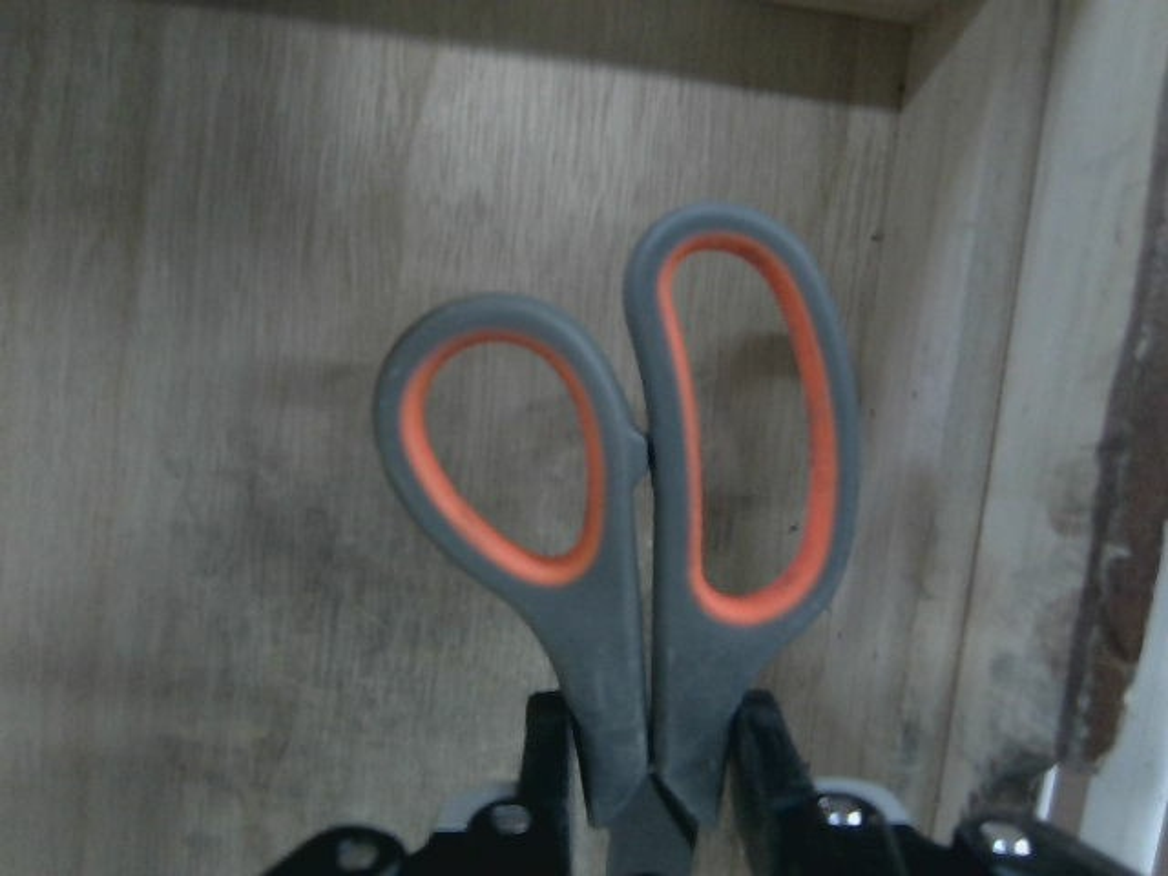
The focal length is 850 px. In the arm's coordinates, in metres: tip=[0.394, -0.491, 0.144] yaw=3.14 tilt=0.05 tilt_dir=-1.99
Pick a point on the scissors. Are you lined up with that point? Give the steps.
Scissors: pixel (650, 752)
Where the gripper would land: (650, 746)
Gap right in the image ≈ -0.001 m
Gap up in the image ≈ 0.006 m
Image right, in the arm's axes = (cos(yaw), sin(yaw)) = (cos(3.14), sin(3.14)) = (-1.000, 0.002)
Image up, in the arm's axes = (-sin(yaw), cos(yaw)) = (-0.002, -1.000)
Move = gap right * image right + gap up * image up = -0.001 * (-1.000, 0.002) + 0.006 * (-0.002, -1.000) = (0.001, -0.006) m
Goal = tip + move = (0.394, -0.491) + (0.001, -0.006) = (0.395, -0.497) m
Length of the move = sqrt(0.001^2 + (-0.006)^2) = 0.006 m
Lined up (within 0.02 m)? 0.006 < 0.02, so yes
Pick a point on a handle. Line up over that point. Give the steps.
Handle: pixel (716, 637)
Where the gripper would land: (650, 746)
Gap right in the image ≈ 0.010 m
Gap up in the image ≈ 0.026 m
Image right, in the arm's axes = (cos(yaw), sin(yaw)) = (cos(3.14), sin(3.14)) = (-1.000, 0.002)
Image up, in the arm's axes = (-sin(yaw), cos(yaw)) = (-0.002, -1.000)
Move = gap right * image right + gap up * image up = 0.010 * (-1.000, 0.002) + 0.026 * (-0.002, -1.000) = (-0.010, -0.026) m
Goal = tip + move = (0.394, -0.491) + (-0.010, -0.026) = (0.384, -0.517) m
Length of the move = sqrt((-0.010)^2 + (-0.026)^2) = 0.028 m
Lined up already (within 0.02 m)? 0.028 >= 0.02, so no
